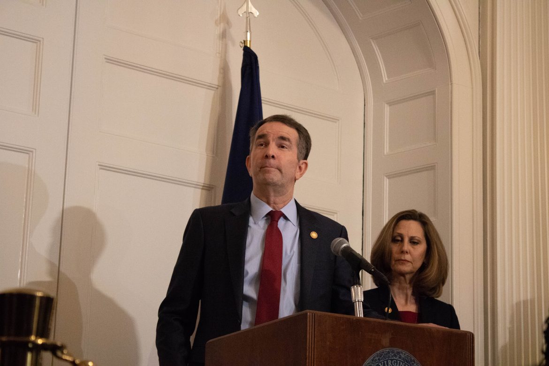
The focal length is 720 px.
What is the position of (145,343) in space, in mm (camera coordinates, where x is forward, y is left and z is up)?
(3951, 709, -882)

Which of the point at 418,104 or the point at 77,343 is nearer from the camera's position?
the point at 77,343

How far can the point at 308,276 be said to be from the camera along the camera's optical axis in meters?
2.79

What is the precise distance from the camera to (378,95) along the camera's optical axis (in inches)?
210

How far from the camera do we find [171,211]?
13.8 feet

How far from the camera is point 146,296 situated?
13.1ft

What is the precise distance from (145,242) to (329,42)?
2.15m

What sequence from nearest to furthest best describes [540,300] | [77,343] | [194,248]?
[194,248]
[77,343]
[540,300]

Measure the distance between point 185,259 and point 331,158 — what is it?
2.42 meters

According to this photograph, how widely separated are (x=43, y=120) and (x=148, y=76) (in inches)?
28.6

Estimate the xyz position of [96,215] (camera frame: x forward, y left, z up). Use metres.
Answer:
(3.91, 0.96, -0.17)

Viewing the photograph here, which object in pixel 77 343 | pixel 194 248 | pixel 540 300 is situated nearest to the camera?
pixel 194 248

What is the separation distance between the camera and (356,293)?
87.6 inches

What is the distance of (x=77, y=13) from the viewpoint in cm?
403

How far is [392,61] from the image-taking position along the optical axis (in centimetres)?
524

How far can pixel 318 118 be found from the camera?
5090 mm

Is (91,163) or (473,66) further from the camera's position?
(473,66)

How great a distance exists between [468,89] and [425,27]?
52 cm

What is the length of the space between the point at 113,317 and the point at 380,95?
102 inches

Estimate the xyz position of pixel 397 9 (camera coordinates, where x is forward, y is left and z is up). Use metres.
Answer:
(5.03, -0.86, 1.21)

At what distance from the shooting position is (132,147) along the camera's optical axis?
4.12 meters

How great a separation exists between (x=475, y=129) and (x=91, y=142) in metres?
2.54
